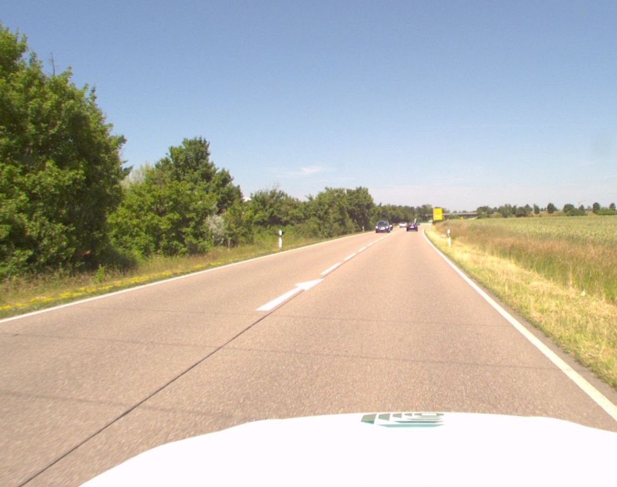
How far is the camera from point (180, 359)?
604cm

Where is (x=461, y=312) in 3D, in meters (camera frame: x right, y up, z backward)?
(2.59, -1.14, -8.27)

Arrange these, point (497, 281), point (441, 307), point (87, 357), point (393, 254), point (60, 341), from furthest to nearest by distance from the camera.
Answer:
point (393, 254) → point (497, 281) → point (441, 307) → point (60, 341) → point (87, 357)

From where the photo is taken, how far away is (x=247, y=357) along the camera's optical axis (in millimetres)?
6085

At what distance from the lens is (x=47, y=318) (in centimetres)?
928

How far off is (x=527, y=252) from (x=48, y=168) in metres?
16.2

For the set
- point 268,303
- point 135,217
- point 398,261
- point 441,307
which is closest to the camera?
point 441,307

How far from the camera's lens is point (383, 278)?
44.6 feet

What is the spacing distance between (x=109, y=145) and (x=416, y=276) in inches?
472

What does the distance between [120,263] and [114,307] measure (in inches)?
404

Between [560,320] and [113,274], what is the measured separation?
13.6 meters

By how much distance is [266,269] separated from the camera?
1705 centimetres

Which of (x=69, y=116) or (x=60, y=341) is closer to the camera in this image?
(x=60, y=341)

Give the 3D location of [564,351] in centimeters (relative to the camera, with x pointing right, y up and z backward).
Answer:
(299, -125, -559)

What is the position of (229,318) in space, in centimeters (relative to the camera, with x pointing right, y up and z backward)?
(-118, -117, -865)

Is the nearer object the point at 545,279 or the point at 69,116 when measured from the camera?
the point at 545,279

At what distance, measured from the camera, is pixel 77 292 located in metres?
12.5

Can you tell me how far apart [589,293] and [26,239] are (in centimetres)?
1438

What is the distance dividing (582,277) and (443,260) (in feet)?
25.8

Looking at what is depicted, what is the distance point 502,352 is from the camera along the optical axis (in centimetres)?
564

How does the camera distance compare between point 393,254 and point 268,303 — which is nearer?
point 268,303

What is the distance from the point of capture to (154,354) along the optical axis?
6508mm

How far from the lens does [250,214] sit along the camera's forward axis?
36678 mm
